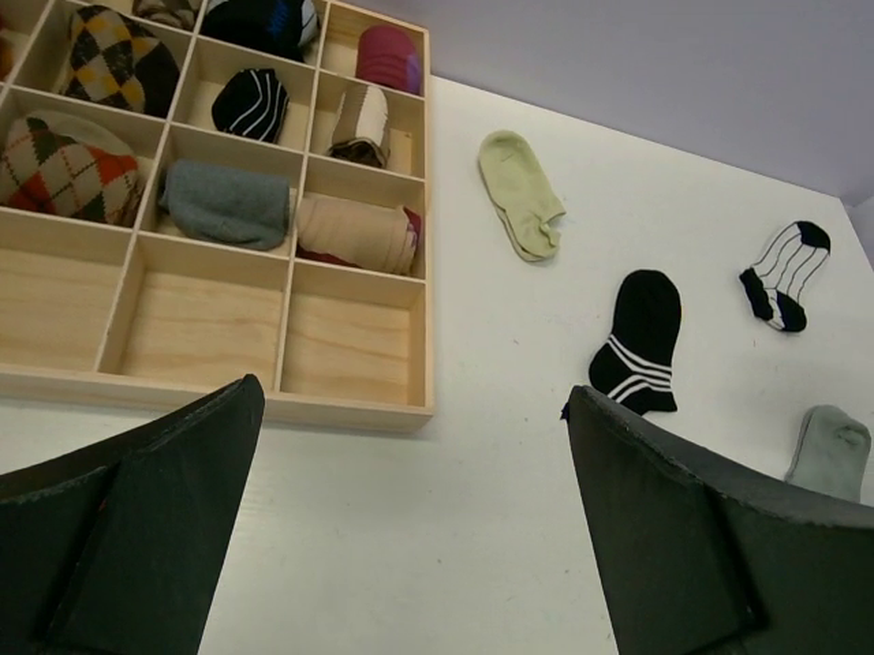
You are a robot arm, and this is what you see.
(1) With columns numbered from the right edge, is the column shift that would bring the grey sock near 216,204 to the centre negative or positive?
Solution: Negative.
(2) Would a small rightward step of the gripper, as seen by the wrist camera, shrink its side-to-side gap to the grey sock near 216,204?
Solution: No.
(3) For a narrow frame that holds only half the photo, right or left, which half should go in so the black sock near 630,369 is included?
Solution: Right.
